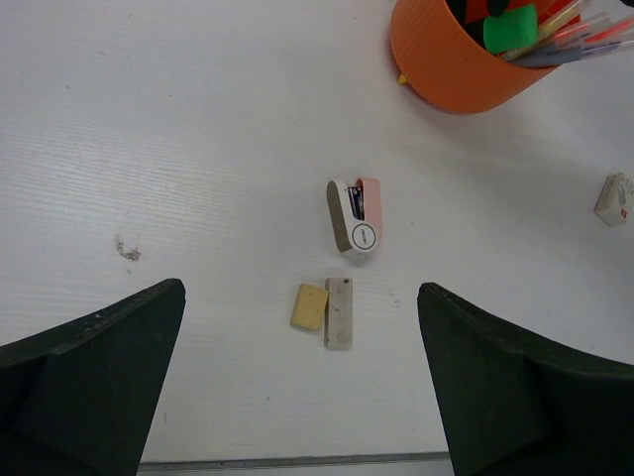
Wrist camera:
Prompt: Say the depth of the desk at x=149, y=149. I need it in inches.
Response: 11.5

Prompt: Say the depth of the green highlighter at x=510, y=28. I need it in inches.
Response: 10.6

Prompt: Say the depth of the small pink stapler at x=357, y=216. I need it in inches.
Response: 12.2

Prompt: Say the depth of the spot at pixel x=469, y=176. I need it in inches.
Response: 14.9

Prompt: Say the depth of the spot at pixel x=476, y=239. I need it in inches.
Response: 14.4

Prompt: Say the depth of the spot at pixel x=152, y=159. I need it in inches.
Response: 11.5

Prompt: How far does the camera sit from the spot at pixel x=106, y=318? I need it in inches.
Response: 4.0

Prompt: What's the camera's distance to the spot at pixel x=174, y=207? I need it in inches.
Response: 11.4

